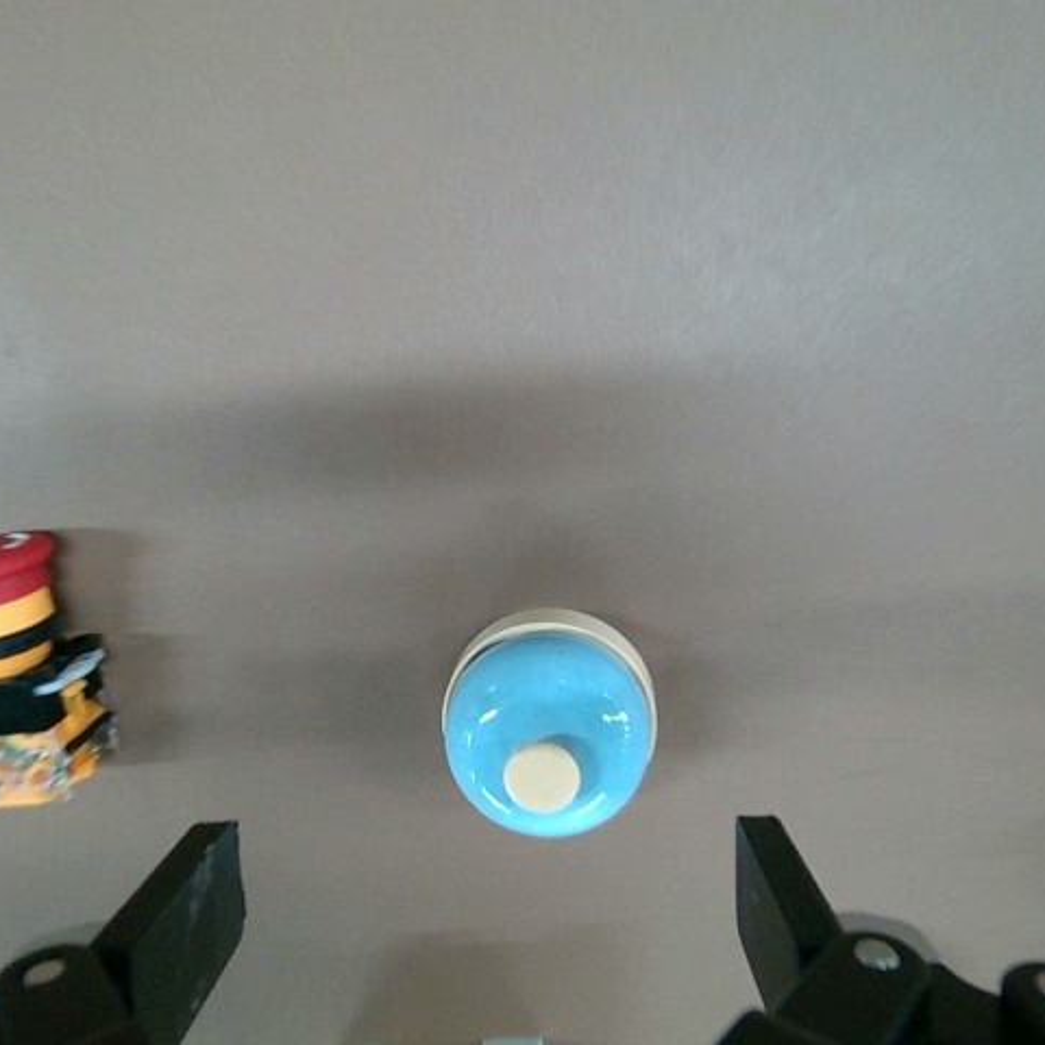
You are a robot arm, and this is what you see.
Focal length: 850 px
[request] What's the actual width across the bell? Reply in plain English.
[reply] Approximately 2.3 inches.
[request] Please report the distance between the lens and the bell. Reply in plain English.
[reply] Estimated at 8.7 inches.
